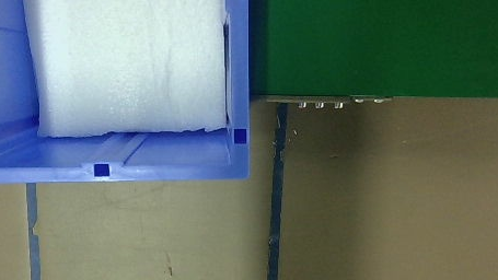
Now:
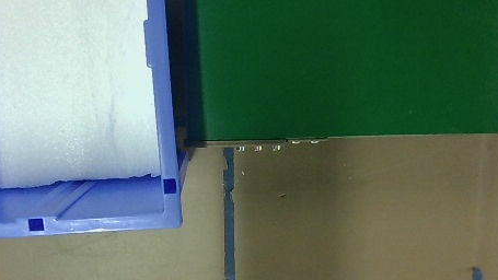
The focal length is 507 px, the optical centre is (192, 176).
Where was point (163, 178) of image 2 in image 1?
[233, 128]
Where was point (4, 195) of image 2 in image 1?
[56, 143]
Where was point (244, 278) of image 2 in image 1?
[289, 238]
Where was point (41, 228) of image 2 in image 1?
[106, 173]
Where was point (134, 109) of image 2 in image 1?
[191, 61]
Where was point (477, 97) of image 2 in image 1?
out of view
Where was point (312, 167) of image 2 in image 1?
[366, 129]
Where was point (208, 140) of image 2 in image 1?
[270, 94]
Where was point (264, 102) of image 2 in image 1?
[331, 57]
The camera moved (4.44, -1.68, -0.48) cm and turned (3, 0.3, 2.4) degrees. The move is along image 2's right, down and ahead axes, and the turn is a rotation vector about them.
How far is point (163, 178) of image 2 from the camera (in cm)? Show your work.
In image 1: (233, 128)
Lens distortion: small
Corrected for the turn = (233, 128) rotated by (-3, -0.3, -2.4) degrees = (229, 153)
Disparity in x = 229 - 163 = 66 px
Pixels from centre = 229 - 192 = 37 px
Depth = (focal length * move right - pixels from centre * move ahead) / disparity = (507 * 4.44 - 37 * (-0.48)) / 66 = (2251.08 - (-17.76)) / 66 = 2268.84 / 66 = 34.4 cm
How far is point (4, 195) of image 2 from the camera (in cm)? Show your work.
In image 1: (56, 143)
Lens distortion: small
Corrected for the turn = (56, 143) rotated by (-3, -0.3, -2.4) degrees = (53, 175)
Disparity in x = 53 - 4 = 49 px
Pixels from centre = 53 - 192 = -139 px
Depth = (focal length * move right - pixels from centre * move ahead) / disparity = (507 * 4.44 - (-139) * (-0.48)) / 49 = (2251.08 - 66.72) / 49 = 2184.36 / 49 = 44.6 cm
